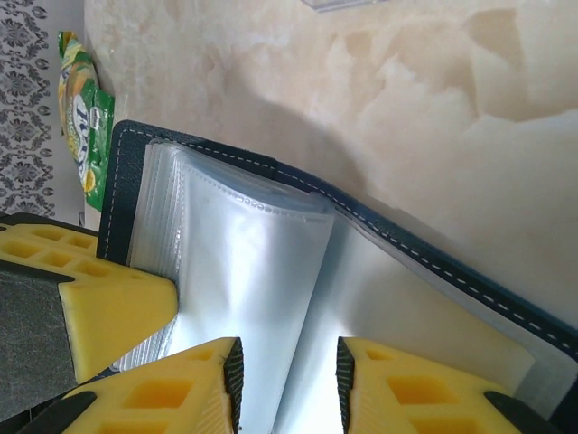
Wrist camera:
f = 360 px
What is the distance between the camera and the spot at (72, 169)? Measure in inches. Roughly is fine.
Around 21 in.
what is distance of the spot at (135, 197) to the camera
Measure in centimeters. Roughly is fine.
Around 13 cm.
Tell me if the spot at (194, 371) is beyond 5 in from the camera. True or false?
False.
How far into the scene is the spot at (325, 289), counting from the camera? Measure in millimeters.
Around 115 mm.
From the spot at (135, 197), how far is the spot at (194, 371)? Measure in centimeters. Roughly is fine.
Around 8 cm.
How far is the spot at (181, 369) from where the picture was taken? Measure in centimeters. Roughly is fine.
Around 7 cm.
